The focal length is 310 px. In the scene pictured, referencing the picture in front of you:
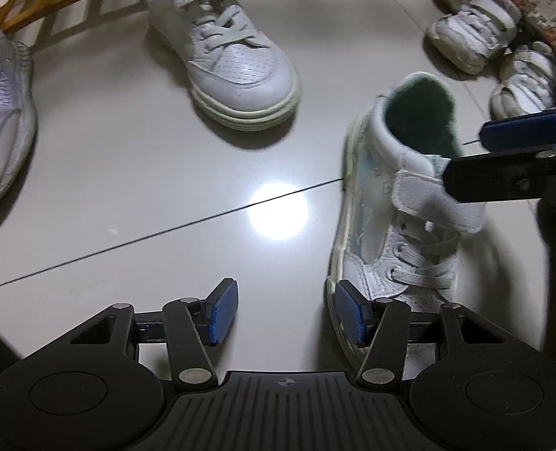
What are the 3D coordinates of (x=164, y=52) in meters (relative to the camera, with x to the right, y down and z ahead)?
(-0.103, -0.154, 0.235)

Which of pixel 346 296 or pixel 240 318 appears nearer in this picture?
pixel 346 296

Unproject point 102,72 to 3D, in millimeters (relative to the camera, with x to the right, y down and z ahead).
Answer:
(-163, -137, 226)

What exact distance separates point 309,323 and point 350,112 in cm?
16.1

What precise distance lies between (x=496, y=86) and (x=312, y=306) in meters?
0.313

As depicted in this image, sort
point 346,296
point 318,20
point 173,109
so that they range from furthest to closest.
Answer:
1. point 318,20
2. point 173,109
3. point 346,296

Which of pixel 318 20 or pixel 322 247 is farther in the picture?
pixel 318 20

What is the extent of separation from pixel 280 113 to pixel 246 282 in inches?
4.40

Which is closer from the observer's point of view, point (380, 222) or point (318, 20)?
point (380, 222)

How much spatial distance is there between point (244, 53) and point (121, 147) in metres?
0.114

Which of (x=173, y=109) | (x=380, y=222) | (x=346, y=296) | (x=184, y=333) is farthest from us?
(x=173, y=109)

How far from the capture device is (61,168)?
0.199 meters

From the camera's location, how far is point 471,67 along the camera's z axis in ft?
0.804

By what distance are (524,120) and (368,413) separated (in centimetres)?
15.1

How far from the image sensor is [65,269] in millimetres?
180

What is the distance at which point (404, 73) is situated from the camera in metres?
0.248

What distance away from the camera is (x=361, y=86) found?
23.8 centimetres

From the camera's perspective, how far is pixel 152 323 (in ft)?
0.302

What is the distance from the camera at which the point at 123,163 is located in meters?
0.204

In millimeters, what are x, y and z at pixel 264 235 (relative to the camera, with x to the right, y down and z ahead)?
(-9, 6, 198)

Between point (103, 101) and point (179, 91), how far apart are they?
0.069m

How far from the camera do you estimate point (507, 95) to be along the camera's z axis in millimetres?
214

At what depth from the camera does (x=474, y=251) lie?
20.5 centimetres
